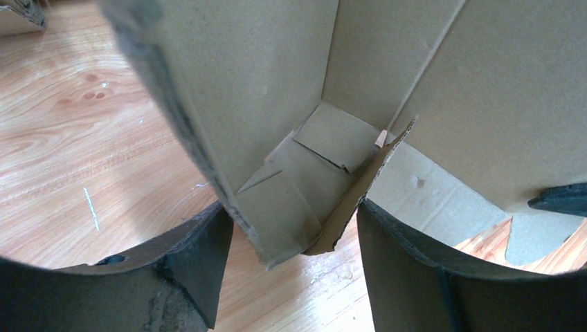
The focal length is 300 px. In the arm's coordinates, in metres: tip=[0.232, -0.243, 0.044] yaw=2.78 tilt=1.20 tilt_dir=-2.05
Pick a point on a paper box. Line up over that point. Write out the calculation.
Paper box: at (451, 66)
Going straight down, the gripper lands at: (282, 211)
Error right in the picture ≈ 0.050 m
Error up in the picture ≈ 0.051 m
Picture right, in the arm's axes = (cos(yaw), sin(yaw)) = (cos(2.78), sin(2.78)) = (-0.935, 0.354)
Picture up, in the arm's axes = (-sin(yaw), cos(yaw)) = (-0.354, -0.935)
Move = error right * picture right + error up * picture up = 0.050 * (-0.935, 0.354) + 0.051 * (-0.354, -0.935) = (-0.065, -0.030) m
Goal = tip + move = (0.232, -0.243) + (-0.065, -0.030) = (0.167, -0.273) m
Length of the move = sqrt((-0.065)^2 + (-0.030)^2) = 0.072 m
Lined up before the move (within 0.02 m)? 0.072 >= 0.02, so no
